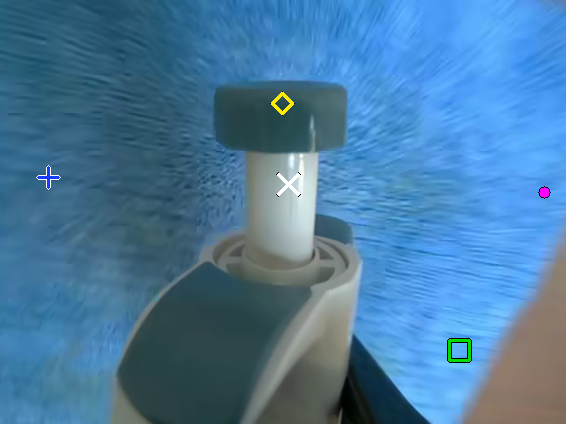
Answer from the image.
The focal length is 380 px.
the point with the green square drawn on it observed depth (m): 0.221
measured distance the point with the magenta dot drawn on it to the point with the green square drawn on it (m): 0.097
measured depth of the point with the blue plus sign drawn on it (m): 0.155
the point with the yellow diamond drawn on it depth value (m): 0.067
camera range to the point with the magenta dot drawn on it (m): 0.198
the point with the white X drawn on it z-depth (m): 0.073
